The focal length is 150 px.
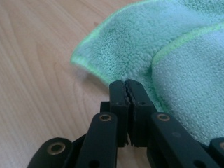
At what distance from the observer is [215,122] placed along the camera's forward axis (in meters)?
0.082

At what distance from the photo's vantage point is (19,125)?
113mm

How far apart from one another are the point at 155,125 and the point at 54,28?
0.135 metres

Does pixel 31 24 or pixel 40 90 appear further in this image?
pixel 31 24

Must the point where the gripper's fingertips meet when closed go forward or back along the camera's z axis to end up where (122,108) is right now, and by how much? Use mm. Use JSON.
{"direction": "back", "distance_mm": 40}

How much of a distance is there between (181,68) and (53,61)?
0.103 metres

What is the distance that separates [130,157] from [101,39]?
8.4cm

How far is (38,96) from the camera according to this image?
0.121 meters

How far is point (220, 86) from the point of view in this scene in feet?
0.291

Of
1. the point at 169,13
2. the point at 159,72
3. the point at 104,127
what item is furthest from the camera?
the point at 169,13

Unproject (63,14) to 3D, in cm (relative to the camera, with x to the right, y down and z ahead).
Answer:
(-5.1, -7.2, 15.7)

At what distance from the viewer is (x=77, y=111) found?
0.113 meters

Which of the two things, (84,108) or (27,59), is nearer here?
(84,108)

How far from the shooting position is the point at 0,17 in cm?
16.4

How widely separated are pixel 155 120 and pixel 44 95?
91 millimetres

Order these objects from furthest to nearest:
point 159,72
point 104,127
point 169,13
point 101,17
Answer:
point 101,17, point 169,13, point 159,72, point 104,127

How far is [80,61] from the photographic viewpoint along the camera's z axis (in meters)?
0.105

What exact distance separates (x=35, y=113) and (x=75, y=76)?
4.1cm

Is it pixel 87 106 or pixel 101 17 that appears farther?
pixel 101 17

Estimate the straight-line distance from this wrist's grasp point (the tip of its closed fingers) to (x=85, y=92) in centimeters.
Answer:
2.9

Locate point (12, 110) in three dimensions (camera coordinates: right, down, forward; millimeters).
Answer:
(-78, 21, 118)

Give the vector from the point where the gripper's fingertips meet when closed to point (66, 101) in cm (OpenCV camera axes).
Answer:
(-4.3, 0.7, 0.5)

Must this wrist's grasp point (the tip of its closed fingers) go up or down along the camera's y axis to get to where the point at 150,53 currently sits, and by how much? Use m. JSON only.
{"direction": "up", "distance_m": 0.027}

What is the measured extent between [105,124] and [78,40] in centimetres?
10.0

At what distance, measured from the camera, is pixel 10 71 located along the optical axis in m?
0.133

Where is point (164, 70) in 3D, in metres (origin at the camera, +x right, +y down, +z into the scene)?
(0.033, -0.009, 0.096)

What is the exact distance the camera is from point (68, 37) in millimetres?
143
